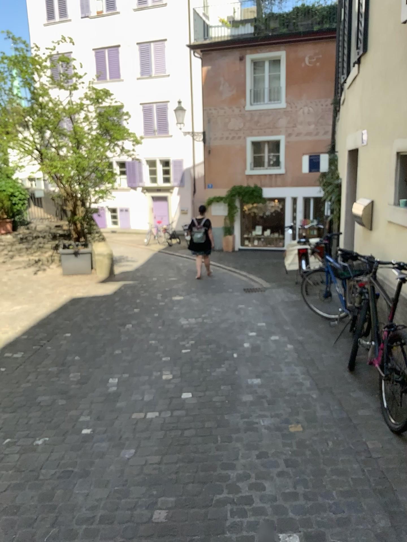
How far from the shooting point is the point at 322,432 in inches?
118

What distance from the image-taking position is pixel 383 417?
124 inches

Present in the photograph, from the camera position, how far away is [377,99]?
4.60m

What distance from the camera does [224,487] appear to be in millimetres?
2473

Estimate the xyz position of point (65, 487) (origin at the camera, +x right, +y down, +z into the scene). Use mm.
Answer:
(-775, 1218, 2557)

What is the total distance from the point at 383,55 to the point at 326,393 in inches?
127

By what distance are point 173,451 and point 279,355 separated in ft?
6.24

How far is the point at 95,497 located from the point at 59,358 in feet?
8.19

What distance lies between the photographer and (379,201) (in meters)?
4.64

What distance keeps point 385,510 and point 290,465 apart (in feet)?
1.83

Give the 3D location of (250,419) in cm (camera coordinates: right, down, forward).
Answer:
(32, 106, 322)

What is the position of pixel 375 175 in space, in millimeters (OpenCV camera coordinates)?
(1787, -981, 4781)

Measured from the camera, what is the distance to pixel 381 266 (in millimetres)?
4457

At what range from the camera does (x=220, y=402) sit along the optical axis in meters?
3.53

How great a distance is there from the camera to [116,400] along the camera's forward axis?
12.0 ft

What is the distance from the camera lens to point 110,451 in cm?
291

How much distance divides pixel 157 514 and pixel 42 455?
3.29 feet
